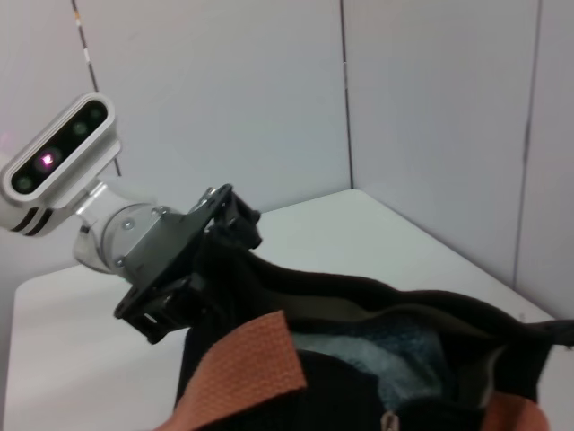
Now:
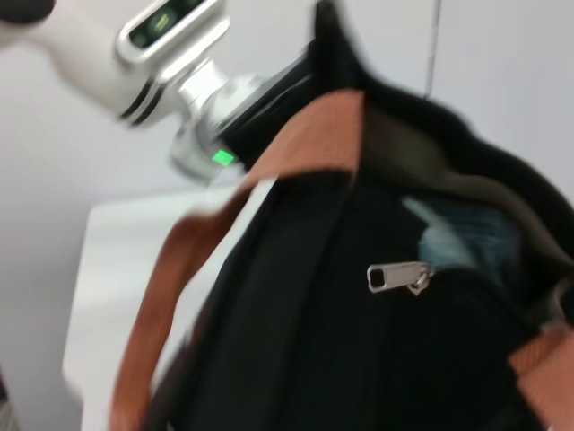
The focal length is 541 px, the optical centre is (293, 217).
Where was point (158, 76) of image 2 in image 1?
[49, 206]
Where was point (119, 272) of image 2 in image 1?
[50, 362]
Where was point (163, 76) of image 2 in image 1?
[55, 207]
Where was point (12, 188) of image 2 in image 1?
out of view
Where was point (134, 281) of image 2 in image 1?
[66, 371]
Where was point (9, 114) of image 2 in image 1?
out of view
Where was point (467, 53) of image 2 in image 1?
[380, 90]
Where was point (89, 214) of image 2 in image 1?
[13, 293]
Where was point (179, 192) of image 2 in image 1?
hidden
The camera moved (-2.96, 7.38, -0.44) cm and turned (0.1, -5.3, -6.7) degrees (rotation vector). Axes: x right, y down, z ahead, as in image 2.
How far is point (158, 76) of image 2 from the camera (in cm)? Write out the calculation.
Match in image 1: (49, 206)
Lens distortion: small
With the camera's turn undone = (49, 206) rotated by (-0.1, 5.3, 6.7) degrees = (110, 183)
Disparity in y = 183 - 76 = 107 px
Pixels from centre = 183 - 217 = -34 px
Depth = (focal length * move down - pixels from centre * move ahead) / disparity = (541 * 7.38 - (-34) * (-0.44)) / 107 = (3992.58 - 14.96) / 107 = 3977.62 / 107 = 37.2 cm
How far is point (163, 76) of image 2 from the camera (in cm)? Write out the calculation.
Match in image 1: (55, 207)
Lens distortion: small
With the camera's turn undone = (55, 207) rotated by (-0.1, 5.3, 6.7) degrees = (115, 184)
Disparity in y = 184 - 76 = 108 px
Pixels from centre = 184 - 217 = -33 px
Depth = (focal length * move down - pixels from centre * move ahead) / disparity = (541 * 7.38 - (-33) * (-0.44)) / 108 = (3992.58 - 14.52) / 108 = 3978.06 / 108 = 36.8 cm
